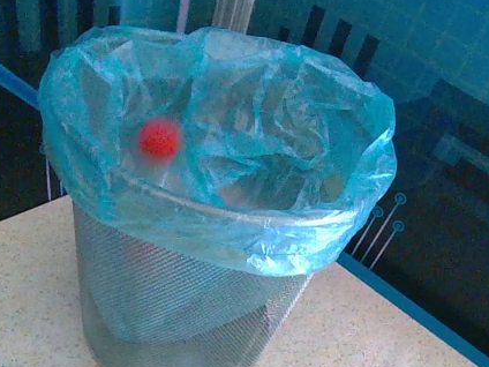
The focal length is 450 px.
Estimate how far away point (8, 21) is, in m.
0.431
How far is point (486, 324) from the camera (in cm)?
64.7
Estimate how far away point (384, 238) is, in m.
0.684
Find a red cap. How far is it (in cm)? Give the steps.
Pixel: (158, 140)
Opposite edges: (137, 140), (180, 140)
Apparent span = 180 - 137 = 43 px
Actual span ≈ 3.9 cm
Depth = focal length · actual span / apparent span = 450 · 3.9 / 43 = 40.8 cm
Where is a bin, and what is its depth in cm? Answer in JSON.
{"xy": [197, 313], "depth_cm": 34.7}
